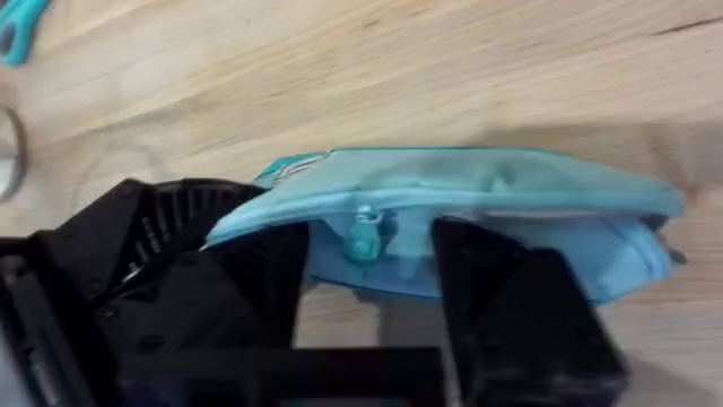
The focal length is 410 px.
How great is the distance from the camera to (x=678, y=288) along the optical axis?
0.688 ft

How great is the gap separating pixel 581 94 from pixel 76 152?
42.4cm

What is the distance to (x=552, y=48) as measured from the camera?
232mm

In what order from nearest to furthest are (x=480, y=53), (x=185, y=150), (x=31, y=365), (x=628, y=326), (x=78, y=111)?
(x=31, y=365), (x=628, y=326), (x=480, y=53), (x=185, y=150), (x=78, y=111)

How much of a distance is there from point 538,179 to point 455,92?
0.09 meters

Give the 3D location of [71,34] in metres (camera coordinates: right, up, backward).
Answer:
(-0.280, 0.155, -0.392)

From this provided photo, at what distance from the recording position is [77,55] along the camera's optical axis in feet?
1.28

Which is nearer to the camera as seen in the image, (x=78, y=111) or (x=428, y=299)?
(x=428, y=299)

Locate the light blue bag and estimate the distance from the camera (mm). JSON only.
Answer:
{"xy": [486, 198], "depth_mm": 183}

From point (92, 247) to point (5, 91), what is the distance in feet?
1.22

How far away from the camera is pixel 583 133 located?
22.6 centimetres

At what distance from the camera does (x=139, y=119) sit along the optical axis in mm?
357

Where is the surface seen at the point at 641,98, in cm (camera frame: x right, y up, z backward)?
(14.3, 5.2, -21.5)

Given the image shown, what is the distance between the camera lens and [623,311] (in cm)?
21.9

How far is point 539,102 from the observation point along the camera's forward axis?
23.4 centimetres

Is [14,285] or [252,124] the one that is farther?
[252,124]

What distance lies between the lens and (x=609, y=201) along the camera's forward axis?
180 millimetres

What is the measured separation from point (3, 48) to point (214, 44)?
269 mm
